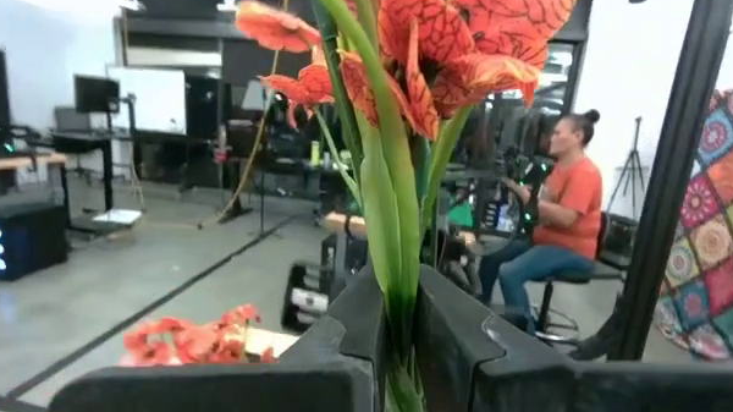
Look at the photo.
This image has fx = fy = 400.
Report the depth value at the green stem at 397,285. Don't guess: give "N/A" if it isn't shown. 9.5 centimeters
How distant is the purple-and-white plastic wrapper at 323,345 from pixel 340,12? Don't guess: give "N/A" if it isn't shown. N/A
Say the depth of pixel 528,47. 10.1 centimeters
distance from camera to pixel 264,272? 323.9 centimeters
